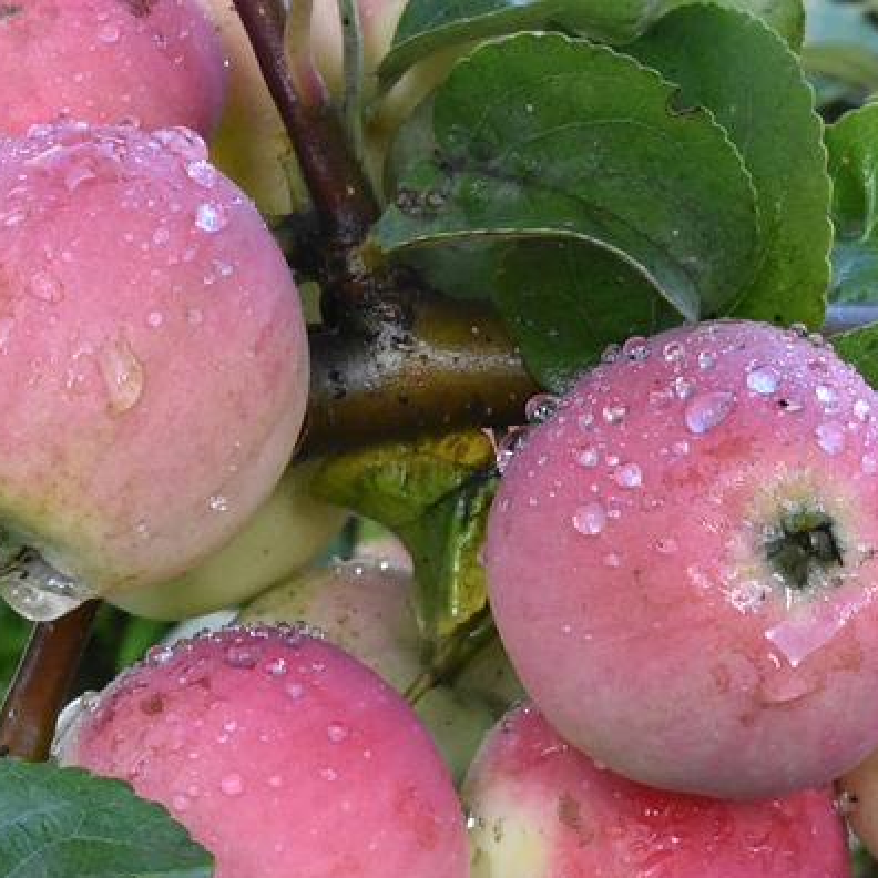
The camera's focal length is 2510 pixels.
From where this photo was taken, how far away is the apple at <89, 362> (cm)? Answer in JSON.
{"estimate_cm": 31.3}
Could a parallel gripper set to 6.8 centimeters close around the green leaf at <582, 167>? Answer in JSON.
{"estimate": true}
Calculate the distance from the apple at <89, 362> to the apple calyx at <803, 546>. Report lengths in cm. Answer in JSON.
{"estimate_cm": 9.2}
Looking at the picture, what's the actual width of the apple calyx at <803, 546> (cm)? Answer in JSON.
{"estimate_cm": 1.1}
